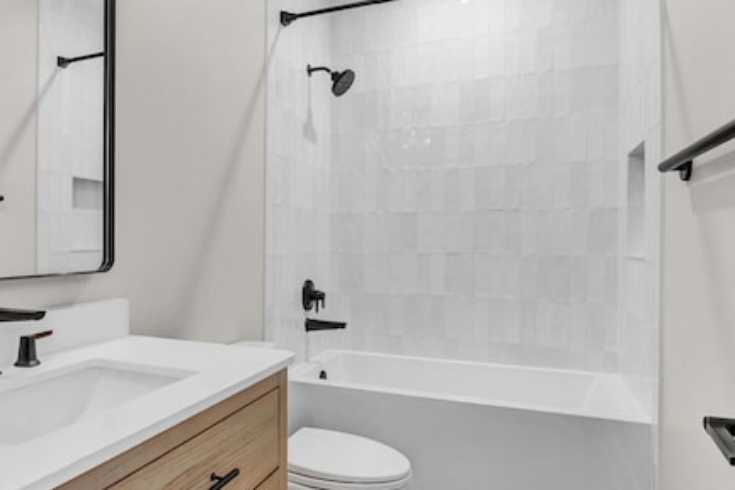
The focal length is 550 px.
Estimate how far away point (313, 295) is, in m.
2.832
